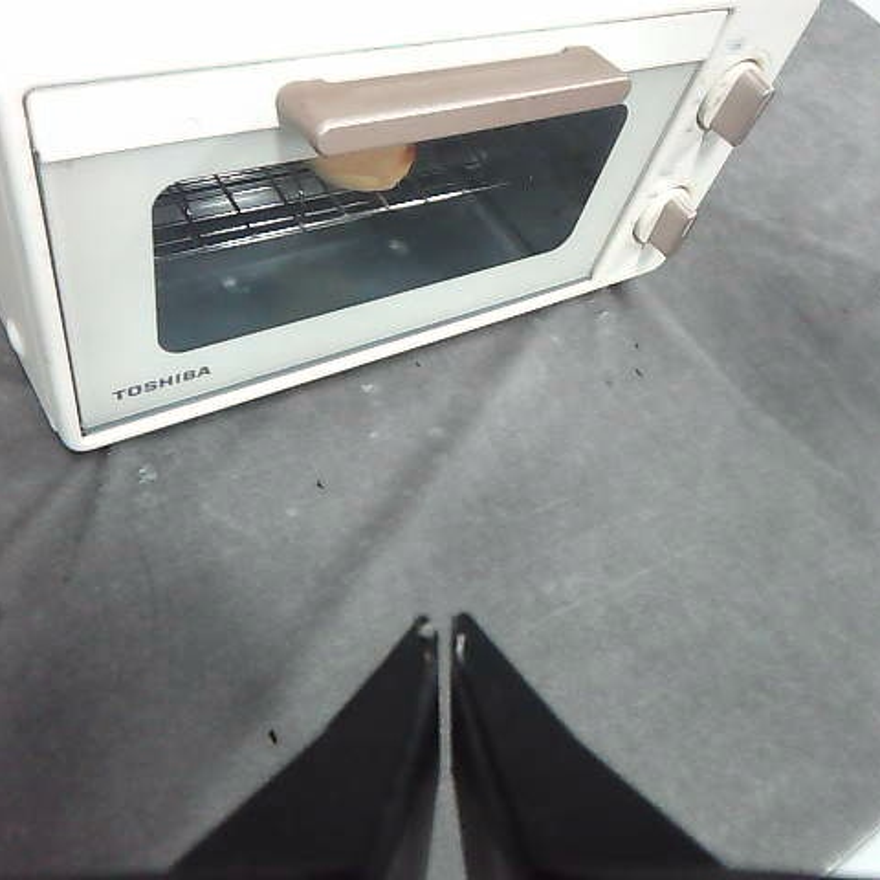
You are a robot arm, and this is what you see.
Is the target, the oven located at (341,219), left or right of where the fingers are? Left, that's it.
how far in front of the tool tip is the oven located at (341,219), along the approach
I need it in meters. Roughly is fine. About 0.38 meters.
